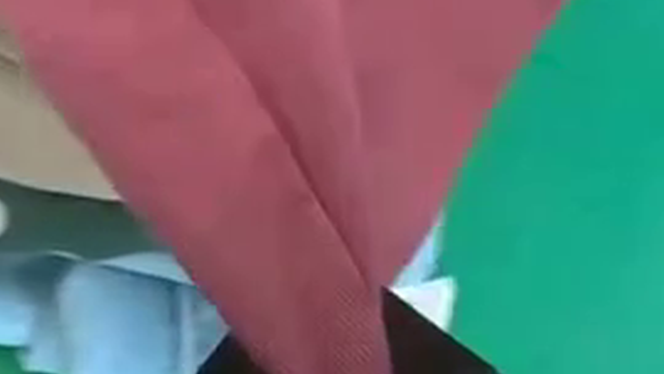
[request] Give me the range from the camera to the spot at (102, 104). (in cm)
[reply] The depth is 6.7 cm.
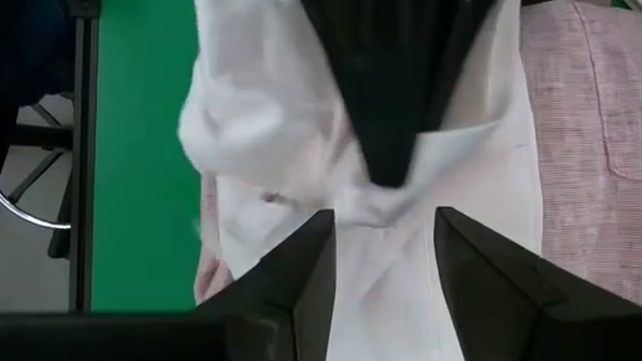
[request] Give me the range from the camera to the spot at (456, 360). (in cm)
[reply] The depth is 17.7 cm.
